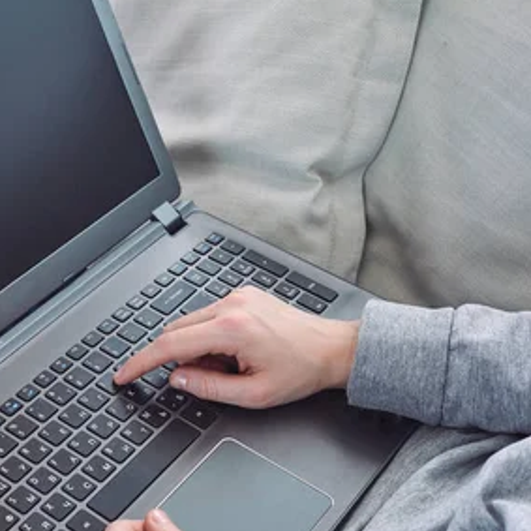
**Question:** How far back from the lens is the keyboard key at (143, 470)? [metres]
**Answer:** Close to 0.918m.

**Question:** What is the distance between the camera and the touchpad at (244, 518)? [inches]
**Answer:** Roughly 35.3in from the viewpoint.

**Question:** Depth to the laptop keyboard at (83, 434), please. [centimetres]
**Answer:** Close to 93.8cm.

